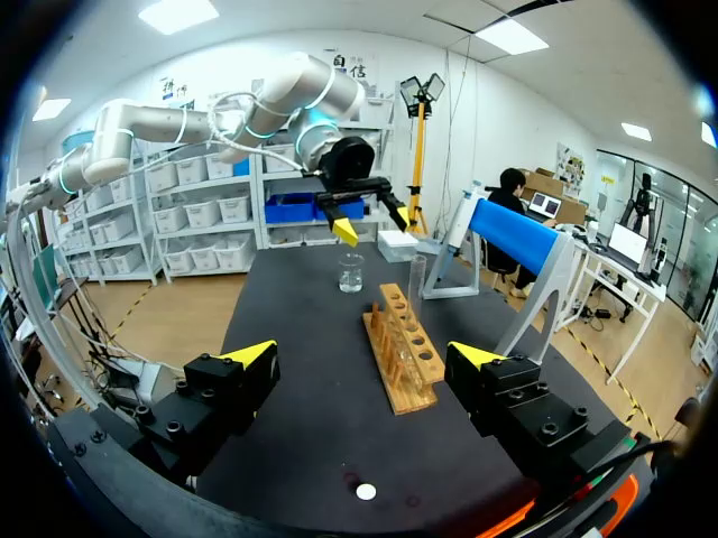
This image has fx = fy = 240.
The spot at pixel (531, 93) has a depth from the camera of 2.25 meters.
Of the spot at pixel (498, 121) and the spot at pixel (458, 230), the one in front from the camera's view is the spot at pixel (458, 230).
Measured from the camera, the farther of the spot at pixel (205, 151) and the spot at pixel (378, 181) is the spot at pixel (205, 151).
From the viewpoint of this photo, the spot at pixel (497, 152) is 2.60 meters away.
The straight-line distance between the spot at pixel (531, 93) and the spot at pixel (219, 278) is 4.90 meters.
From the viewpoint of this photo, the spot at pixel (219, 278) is 2.04 meters away.
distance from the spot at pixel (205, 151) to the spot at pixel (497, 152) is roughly 3.52 meters
